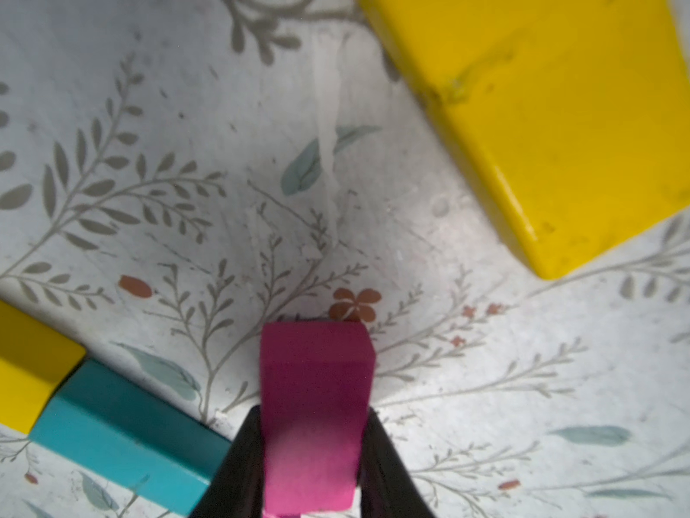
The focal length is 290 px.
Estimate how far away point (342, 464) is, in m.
0.086
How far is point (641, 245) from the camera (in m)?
0.070
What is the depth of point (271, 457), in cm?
8.4
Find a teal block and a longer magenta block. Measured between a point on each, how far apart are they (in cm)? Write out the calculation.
Teal block: pixel (113, 428), depth ≈ 9.0 cm
Longer magenta block: pixel (316, 356), depth ≈ 7.2 cm
Gap in the image plane ≈ 6.8 cm
Depth gap = 9.0 - 7.2 = 1.8 cm
Total distance = sqrt(gap in the image plane^2 + depth gap^2) = sqrt(6.8^2 + 1.8^2) = 7.0 cm
